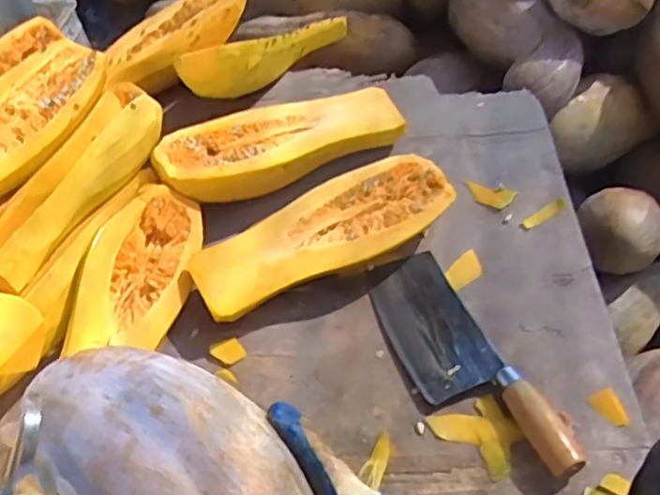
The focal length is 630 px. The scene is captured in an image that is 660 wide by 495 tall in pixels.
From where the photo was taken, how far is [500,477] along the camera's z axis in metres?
0.53

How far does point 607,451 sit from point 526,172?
0.35m

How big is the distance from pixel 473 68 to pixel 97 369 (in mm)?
826

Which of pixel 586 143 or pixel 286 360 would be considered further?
pixel 586 143

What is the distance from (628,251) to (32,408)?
0.72 m

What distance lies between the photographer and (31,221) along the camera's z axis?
0.65 meters

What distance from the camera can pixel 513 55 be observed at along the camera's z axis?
1016 mm

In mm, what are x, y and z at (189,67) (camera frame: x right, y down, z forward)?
(-176, -225, 790)

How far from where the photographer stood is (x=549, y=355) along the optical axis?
0.60 meters

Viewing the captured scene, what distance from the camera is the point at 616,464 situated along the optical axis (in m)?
0.54

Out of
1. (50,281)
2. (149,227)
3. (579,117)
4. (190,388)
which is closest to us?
(190,388)

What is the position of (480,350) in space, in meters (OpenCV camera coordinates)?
(0.143, 0.097, 0.596)

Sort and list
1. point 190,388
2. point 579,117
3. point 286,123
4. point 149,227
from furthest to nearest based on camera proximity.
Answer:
point 579,117 > point 286,123 > point 149,227 > point 190,388

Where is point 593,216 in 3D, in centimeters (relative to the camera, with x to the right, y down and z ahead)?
(35.9, -4.3, 85.5)

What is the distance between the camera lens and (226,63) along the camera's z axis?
79.6 centimetres

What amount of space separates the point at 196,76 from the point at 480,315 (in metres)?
0.46

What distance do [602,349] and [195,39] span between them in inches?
27.47

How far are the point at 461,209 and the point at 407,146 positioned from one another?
0.14 m

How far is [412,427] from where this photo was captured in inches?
22.39

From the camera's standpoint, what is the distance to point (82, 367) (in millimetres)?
445

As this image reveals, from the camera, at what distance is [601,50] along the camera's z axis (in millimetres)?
990

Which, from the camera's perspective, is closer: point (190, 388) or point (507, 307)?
point (190, 388)

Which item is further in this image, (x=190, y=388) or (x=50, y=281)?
(x=50, y=281)
